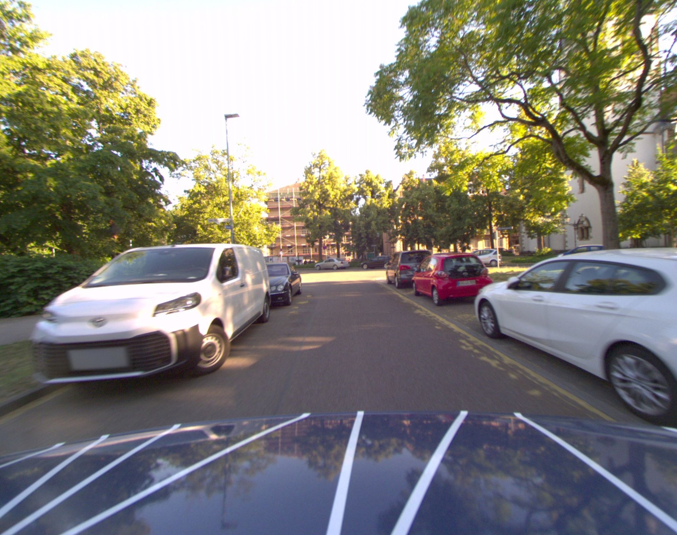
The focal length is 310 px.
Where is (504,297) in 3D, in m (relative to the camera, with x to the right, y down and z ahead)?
(2.60, 0.47, 4.60)

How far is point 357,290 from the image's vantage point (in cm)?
1442

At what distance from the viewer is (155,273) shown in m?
5.74

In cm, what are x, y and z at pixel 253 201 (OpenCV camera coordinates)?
(-749, -594, 2787)

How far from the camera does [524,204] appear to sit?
2916 centimetres

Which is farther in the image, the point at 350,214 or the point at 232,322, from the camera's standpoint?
the point at 350,214

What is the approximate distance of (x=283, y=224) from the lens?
65911 millimetres

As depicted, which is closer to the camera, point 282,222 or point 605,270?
point 605,270

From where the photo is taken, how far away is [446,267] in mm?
8221

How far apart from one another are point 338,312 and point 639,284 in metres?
7.16

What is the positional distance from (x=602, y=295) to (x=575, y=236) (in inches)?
1509

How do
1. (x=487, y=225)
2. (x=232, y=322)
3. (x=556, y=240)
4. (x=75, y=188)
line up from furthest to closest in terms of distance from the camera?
1. (x=487, y=225)
2. (x=556, y=240)
3. (x=75, y=188)
4. (x=232, y=322)

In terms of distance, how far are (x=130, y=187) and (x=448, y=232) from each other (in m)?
28.1

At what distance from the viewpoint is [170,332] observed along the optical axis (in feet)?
12.3

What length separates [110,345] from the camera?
11.5ft

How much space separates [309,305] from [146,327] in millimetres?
7127

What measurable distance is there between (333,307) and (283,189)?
197 feet

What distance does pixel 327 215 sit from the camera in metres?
40.8

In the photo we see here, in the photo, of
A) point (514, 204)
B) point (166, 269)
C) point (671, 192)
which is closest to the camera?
point (166, 269)

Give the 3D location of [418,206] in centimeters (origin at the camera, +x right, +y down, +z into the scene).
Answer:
(1000, -759, 3718)

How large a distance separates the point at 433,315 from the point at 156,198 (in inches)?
595

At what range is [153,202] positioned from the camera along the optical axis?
15219mm

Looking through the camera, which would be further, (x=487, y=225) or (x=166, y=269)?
(x=487, y=225)
